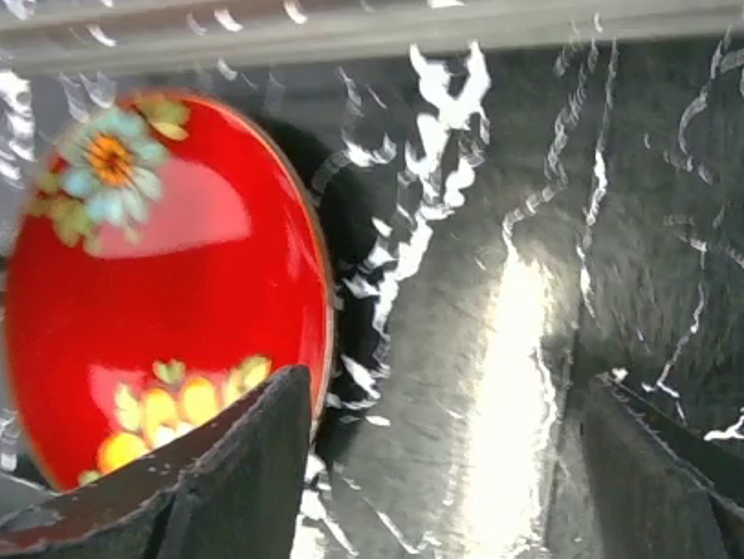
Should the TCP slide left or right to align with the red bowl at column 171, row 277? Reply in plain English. The lateral correction needed for the red bowl at column 171, row 277 is to the left.
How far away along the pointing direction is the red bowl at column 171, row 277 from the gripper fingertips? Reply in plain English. The forward distance from the fingertips along the gripper's pointing direction to the red bowl at column 171, row 277 is 9.6 centimeters.
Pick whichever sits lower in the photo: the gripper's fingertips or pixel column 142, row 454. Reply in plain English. In the photo, pixel column 142, row 454 appears lower than the gripper's fingertips.
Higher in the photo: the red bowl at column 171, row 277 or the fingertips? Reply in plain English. In the photo, the red bowl at column 171, row 277 appears higher than the fingertips.
